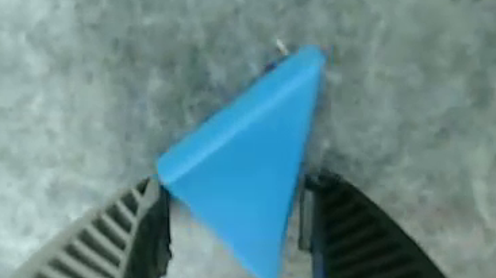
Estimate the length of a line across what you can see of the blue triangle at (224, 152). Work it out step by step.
Real size ≈ 2.2 cm
Edges: (179, 143), (299, 168)
Size in the image = √((299 − 179)² + (168 − 143)²) = 123 px
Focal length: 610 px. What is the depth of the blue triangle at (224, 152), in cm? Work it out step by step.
Depth = focal length × real size ÷ size in the image = 610 × 2.2 ÷ 123 = 10.9 cm
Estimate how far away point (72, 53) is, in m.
0.105
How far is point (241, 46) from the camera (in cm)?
10.6
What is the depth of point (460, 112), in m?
0.115
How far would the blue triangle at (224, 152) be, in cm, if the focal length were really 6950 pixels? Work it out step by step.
Depth = focal length × real size ÷ size in the image = 6950 × 2.2 ÷ 123 = 124.3 cm
